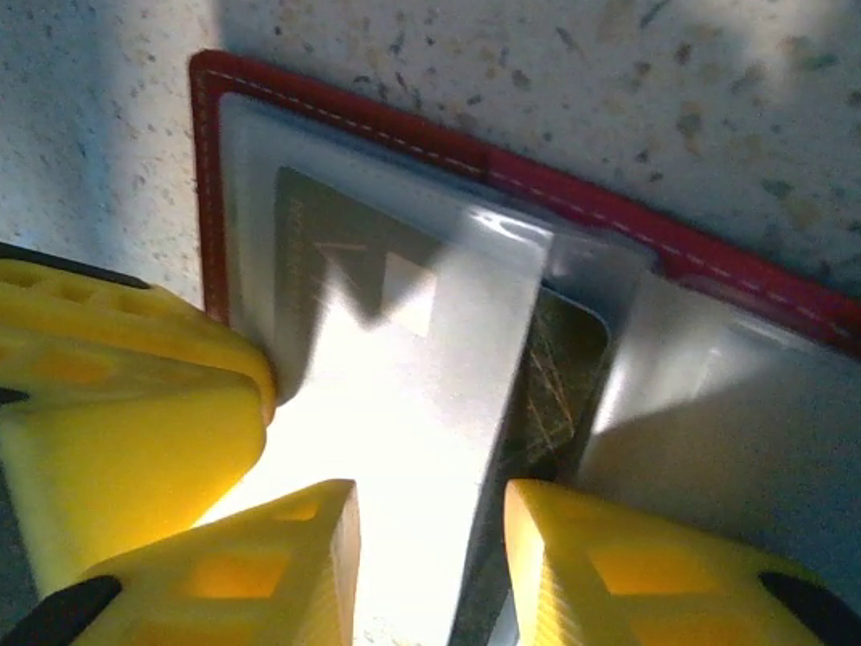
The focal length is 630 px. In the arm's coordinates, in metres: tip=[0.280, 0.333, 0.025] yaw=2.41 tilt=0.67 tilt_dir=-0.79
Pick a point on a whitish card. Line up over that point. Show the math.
Whitish card: pixel (392, 367)
Spot straight below the gripper: (457, 489)
Offset right in the picture ≈ -0.012 m
Offset up in the picture ≈ 0.018 m
Picture right, in the arm's axes = (cos(yaw), sin(yaw)) = (cos(2.41), sin(2.41)) = (-0.744, 0.668)
Picture up, in the arm's axes = (-sin(yaw), cos(yaw)) = (-0.668, -0.744)
Move = offset right × picture right + offset up × picture up = -0.012 × (-0.744, 0.668) + 0.018 × (-0.668, -0.744) = (-0.003, -0.021) m
Target = tip + move = (0.280, 0.333) + (-0.003, -0.021) = (0.277, 0.312) m
Length of the move = √((-0.003)² + (-0.021)²) = 0.021 m
Already lined up (within 0.02 m)? 0.021 ≥ 0.02, so no
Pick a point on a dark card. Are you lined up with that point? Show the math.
Dark card: pixel (553, 375)
Spot straight below the gripper: (457, 489)
Offset right in the picture ≈ 0.014 m
Offset up in the picture ≈ 0.026 m
Picture right, in the arm's axes = (cos(yaw), sin(yaw)) = (cos(2.41), sin(2.41)) = (-0.744, 0.668)
Picture up, in the arm's axes = (-sin(yaw), cos(yaw)) = (-0.668, -0.744)
Move = offset right × picture right + offset up × picture up = 0.014 × (-0.744, 0.668) + 0.026 × (-0.668, -0.744) = (-0.028, -0.010) m
Target = tip + move = (0.280, 0.333) + (-0.028, -0.010) = (0.252, 0.323) m
Length of the move = √((-0.028)² + (-0.010)²) = 0.030 m
Lined up (within 0.02 m)? 0.030 ≥ 0.02, so no
